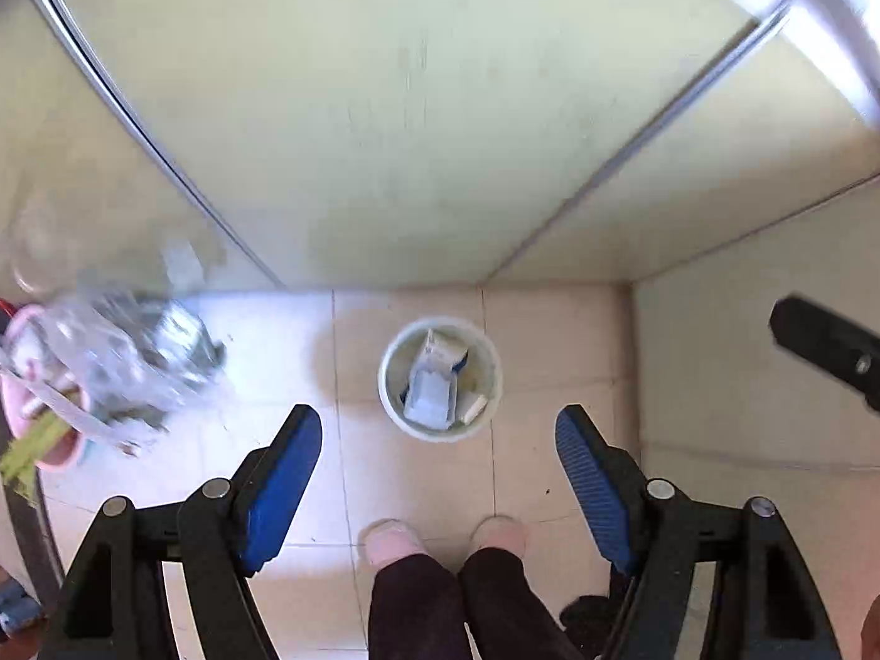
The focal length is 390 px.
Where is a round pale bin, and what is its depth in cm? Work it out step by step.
Position in the image: (481, 373)
Edge pixels: (440, 316), (440, 442)
Apparent size = 442 − 316 = 126 px
Real size ≈ 18.8 cm
Distance = focal length × real size ÷ apparent size = 390 × 18.8 ÷ 126 = 58.2 cm
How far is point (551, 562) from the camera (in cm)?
65.8
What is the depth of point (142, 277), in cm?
46.0
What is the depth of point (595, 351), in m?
0.744
